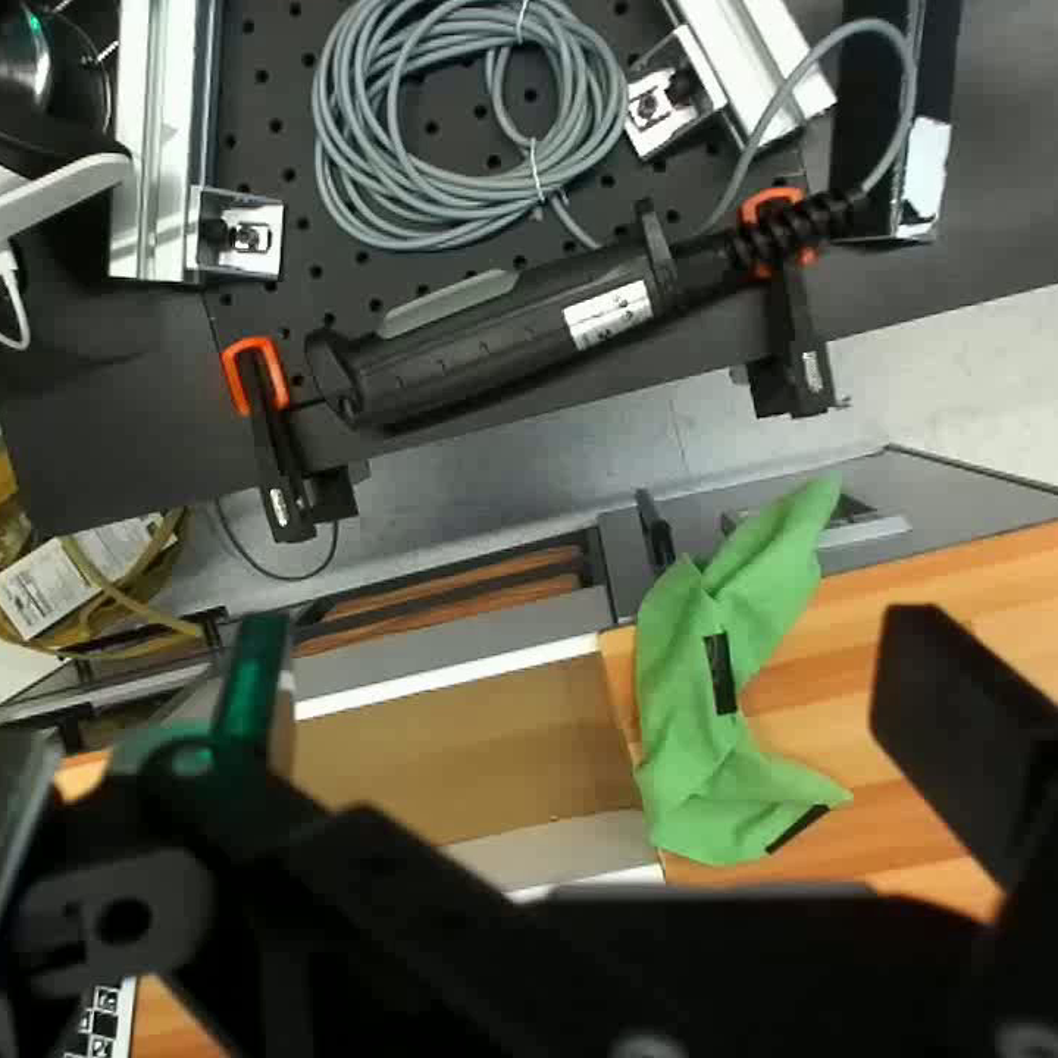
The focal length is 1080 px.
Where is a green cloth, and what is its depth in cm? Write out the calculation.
Position in the image: (731, 795)
Opposite edges: (733, 534), (744, 860)
Size in pixels = sqrt((744 - 733)^2 + (860 - 534)^2) = 326 px
Physical size ≈ 21.3 cm
Depth = focal length * physical size / size in pixels = 1080 * 21.3 / 326 = 70.6 cm
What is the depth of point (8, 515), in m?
1.144
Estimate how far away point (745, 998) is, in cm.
8.3
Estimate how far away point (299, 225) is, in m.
0.584
